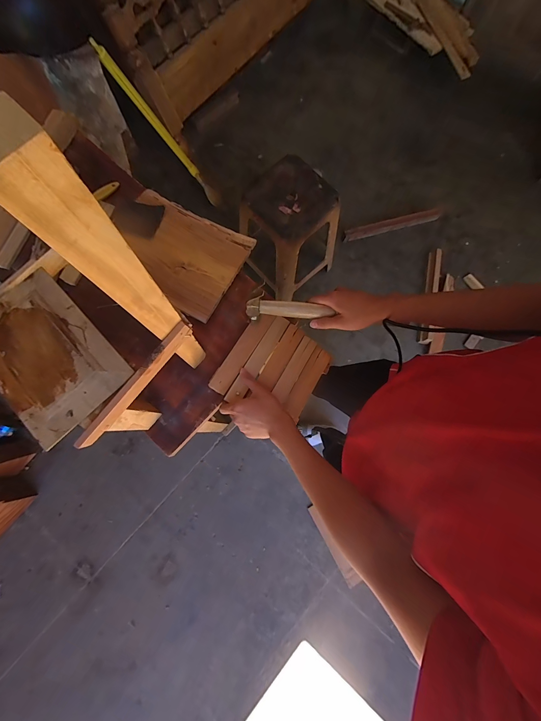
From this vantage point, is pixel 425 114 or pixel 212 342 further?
pixel 425 114

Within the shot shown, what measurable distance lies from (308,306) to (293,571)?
130.8cm

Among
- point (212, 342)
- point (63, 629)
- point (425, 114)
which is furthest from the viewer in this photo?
point (425, 114)

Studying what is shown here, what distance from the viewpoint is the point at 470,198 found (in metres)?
1.503

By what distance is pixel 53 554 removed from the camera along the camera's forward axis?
1315 mm

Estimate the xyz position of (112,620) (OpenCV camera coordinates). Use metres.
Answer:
(-0.658, 1.085, 1.214)

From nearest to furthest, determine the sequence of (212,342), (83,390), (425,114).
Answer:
(83,390)
(212,342)
(425,114)

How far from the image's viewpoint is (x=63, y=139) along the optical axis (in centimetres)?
70.3

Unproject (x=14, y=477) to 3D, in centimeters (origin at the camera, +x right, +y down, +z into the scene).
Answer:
(-109.3, 50.1, 124.4)

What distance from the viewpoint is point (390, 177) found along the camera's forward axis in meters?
1.476

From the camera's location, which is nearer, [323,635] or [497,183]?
[323,635]

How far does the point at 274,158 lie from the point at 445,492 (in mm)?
1650

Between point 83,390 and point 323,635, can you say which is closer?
point 83,390

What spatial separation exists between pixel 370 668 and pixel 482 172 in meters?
2.319

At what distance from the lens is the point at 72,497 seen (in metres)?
1.355

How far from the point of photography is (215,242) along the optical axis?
0.673m

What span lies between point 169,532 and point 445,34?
272.6 centimetres

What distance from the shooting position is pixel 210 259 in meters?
0.657

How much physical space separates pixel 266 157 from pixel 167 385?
1385 millimetres

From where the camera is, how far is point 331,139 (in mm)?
1370

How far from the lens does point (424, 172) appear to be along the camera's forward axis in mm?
1463

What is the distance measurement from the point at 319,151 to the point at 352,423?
1454mm

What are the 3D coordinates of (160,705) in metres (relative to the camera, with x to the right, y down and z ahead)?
(-0.438, 1.373, 1.159)
